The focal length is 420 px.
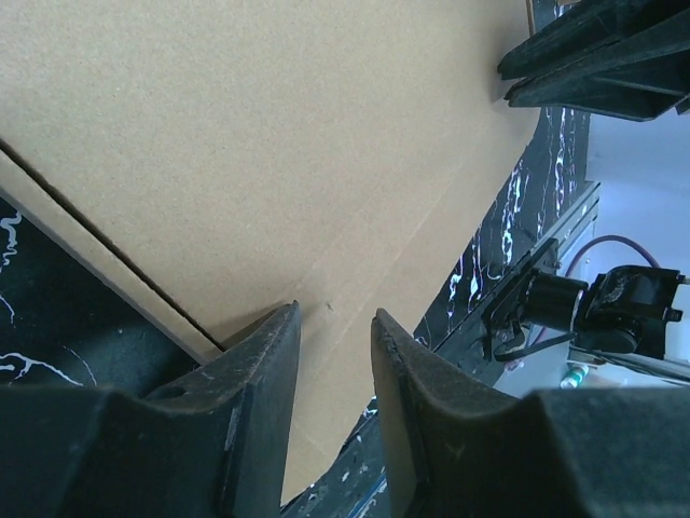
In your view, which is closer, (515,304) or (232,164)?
(232,164)

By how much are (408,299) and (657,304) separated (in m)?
0.319

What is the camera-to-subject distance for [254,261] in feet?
0.443

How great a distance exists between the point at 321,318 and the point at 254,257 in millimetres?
44

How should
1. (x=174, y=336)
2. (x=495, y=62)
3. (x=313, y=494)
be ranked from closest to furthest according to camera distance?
(x=174, y=336)
(x=495, y=62)
(x=313, y=494)

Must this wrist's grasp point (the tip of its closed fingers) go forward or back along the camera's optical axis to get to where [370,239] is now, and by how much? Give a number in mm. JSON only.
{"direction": "forward", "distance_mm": 29}

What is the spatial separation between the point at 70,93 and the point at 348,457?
29.3 centimetres

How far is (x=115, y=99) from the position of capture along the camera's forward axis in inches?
3.80

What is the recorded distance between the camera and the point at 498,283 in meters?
0.450

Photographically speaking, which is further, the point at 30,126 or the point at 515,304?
the point at 515,304

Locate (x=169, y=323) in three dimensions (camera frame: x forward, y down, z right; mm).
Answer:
(117, 17, -46)

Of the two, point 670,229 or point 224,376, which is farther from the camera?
point 670,229

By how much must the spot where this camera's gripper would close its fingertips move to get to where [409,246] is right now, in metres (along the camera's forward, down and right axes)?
(0.054, -0.026, 0.036)

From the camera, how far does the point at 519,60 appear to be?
0.220m

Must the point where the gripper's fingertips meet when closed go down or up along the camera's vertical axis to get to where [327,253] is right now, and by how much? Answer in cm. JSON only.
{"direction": "up", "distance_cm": 2.2}

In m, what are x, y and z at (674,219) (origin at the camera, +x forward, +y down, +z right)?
(0.622, -0.063, 0.503)

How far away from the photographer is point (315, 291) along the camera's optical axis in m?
0.159

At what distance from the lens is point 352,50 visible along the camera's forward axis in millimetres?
148

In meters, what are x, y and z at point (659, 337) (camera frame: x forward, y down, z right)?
(0.385, 0.069, 0.297)

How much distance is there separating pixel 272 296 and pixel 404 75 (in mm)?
106

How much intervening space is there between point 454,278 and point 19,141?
0.335 metres

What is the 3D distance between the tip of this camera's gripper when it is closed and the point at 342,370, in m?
0.045

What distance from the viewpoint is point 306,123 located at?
0.140 m

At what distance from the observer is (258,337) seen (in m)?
0.111

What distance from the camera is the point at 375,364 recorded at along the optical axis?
128 mm

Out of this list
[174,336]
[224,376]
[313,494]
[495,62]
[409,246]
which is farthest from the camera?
[313,494]

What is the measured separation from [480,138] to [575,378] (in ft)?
2.332
